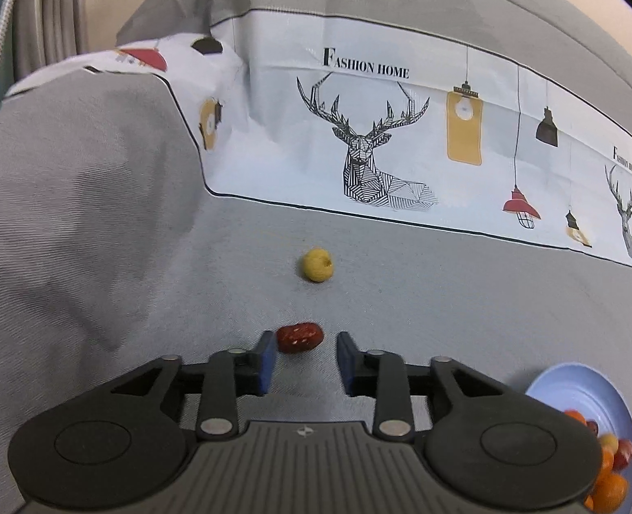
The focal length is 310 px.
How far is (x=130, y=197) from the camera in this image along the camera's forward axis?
18.2cm

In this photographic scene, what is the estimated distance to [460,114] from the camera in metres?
0.380

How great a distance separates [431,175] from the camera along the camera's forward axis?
388mm

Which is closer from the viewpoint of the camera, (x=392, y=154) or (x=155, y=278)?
(x=155, y=278)

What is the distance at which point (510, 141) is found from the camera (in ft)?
1.254

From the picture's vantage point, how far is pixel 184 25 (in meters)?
0.380

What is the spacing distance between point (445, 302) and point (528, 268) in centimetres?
15.3

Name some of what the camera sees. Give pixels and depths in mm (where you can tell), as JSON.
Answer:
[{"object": "white printed band", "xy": [398, 135]}, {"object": "pale blue bowl", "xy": [577, 396]}, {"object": "yellow fruit", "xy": [317, 264], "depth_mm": 247}, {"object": "red date", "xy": [299, 338], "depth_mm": 198}]

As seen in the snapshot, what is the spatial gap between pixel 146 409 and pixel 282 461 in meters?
0.036

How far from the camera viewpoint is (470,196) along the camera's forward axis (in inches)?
15.00

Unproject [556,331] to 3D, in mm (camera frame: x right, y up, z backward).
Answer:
(256, -76, -239)

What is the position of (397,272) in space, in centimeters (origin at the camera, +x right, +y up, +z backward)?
(7.6, -1.4, -27.8)

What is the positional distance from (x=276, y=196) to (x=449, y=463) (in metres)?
0.320

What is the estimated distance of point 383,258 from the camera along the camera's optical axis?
0.949 ft

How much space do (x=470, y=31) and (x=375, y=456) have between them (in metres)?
0.532

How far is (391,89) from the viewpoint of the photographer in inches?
14.95

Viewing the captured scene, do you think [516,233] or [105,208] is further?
[516,233]

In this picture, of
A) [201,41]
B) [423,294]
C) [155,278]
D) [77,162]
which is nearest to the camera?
[77,162]
